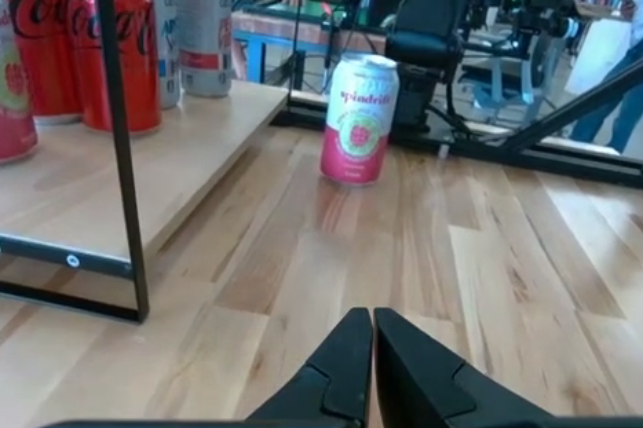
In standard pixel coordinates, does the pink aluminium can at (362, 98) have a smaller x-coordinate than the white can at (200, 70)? no
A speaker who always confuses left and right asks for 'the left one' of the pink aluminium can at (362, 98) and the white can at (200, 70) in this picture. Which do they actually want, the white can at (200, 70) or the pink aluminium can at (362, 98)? the pink aluminium can
